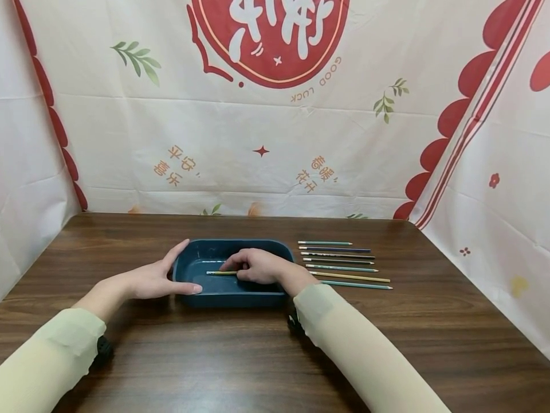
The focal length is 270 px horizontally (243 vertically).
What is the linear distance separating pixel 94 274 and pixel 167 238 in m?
0.184

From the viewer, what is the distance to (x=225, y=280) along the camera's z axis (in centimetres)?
58.4

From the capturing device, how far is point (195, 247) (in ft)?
1.917

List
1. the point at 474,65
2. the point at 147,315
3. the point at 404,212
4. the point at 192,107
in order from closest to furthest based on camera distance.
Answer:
the point at 147,315, the point at 192,107, the point at 474,65, the point at 404,212

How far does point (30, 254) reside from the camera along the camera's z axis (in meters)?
0.574

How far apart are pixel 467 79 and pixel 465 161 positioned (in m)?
0.214

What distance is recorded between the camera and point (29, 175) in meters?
0.548

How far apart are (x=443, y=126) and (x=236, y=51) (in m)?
0.559

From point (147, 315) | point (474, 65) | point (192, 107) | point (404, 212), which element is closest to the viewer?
point (147, 315)

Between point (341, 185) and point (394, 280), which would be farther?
point (341, 185)

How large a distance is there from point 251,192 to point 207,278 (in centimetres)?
30.3

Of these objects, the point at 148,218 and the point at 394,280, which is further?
the point at 148,218

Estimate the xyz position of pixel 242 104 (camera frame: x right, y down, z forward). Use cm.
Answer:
(-7.6, -26.2, 62.4)

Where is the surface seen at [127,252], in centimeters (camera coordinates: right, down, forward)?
(-35.2, 12.2, 62.2)

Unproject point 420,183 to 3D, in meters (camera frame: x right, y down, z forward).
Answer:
(0.424, -0.074, 0.845)

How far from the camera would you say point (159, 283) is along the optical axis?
1.464 feet

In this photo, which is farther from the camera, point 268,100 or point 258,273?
point 268,100

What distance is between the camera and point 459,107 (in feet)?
2.357

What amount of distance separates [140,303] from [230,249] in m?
0.220

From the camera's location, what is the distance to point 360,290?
0.618m

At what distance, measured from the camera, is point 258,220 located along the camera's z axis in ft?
2.615

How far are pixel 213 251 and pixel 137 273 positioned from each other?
7.44 inches

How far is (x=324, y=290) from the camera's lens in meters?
0.450
